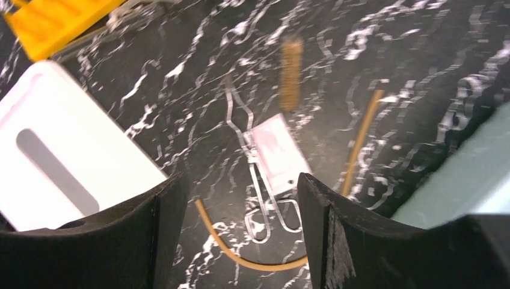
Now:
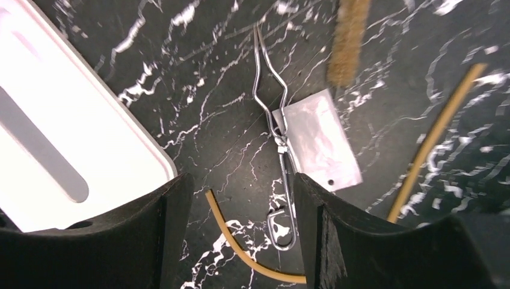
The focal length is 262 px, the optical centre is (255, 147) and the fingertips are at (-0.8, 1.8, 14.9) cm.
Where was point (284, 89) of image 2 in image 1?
[250, 116]
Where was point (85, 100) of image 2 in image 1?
[99, 135]
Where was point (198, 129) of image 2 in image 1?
[188, 151]
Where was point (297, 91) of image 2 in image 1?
[261, 117]
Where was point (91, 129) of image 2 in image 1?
[103, 156]
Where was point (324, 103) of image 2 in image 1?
[279, 123]
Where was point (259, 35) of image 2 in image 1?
[229, 80]
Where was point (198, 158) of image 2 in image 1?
[189, 173]
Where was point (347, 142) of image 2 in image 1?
[300, 151]
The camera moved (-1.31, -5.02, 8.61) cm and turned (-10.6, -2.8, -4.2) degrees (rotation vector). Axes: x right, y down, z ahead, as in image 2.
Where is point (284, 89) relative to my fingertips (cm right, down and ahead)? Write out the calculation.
Match in image 1: (250, 116)
Lens distortion: small
Without the rotation = (250, 116) rotated by (10.6, 2.8, 4.2) degrees = (267, 65)
Parallax in y = 65 - 89 = -24 px
Pixels from centre = 65 - 147 = -82 px
Depth = (focal length * move down - pixels from centre * move ahead) / parallax = (262 * (-5.02) - (-82) * 8.61) / (-24) = (-1315.24 - (-706.02)) / (-24) = -609.22 / (-24) = 25.4 cm
Right of the camera = (x - centre x) * depth / focal length = (284 - 255) * 25.4 / 262 = 2.8 cm
Down from the camera = (y - centre y) * depth / focal length = (89 - 147) * 25.4 / 262 = -5.6 cm
Offset = (right, down, depth) - fingertips = (2.8, -5.6, 25.4) - (-0.8, 1.8, 14.9) = (3.6, -7.4, 10.5) cm
Between the fingers? no
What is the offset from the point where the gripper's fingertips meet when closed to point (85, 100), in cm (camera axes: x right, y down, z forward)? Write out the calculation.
Match in image 1: (99, 135)
Lens distortion: small
Without the rotation = (99, 135) rotated by (10.6, 2.8, 4.2) degrees = (115, 75)
Parallax in x = 115 - 85 = 30 px
Pixels from centre = 115 - 255 = -140 px
Depth = (focal length * move right - pixels from centre * move ahead) / parallax = (262 * (-1.31) - (-140) * 8.61) / 30 = (-343.22 - (-1205.4)) / 30 = 862.18 / 30 = 28.7 cm
Right of the camera ~ -19.0 cm
Down from the camera ~ -5.2 cm
Offset = (right, down, depth) - fingertips = (-19.0, -5.2, 28.7) - (-0.8, 1.8, 14.9) = (-18.2, -7.0, 13.8) cm
Between the fingers? no
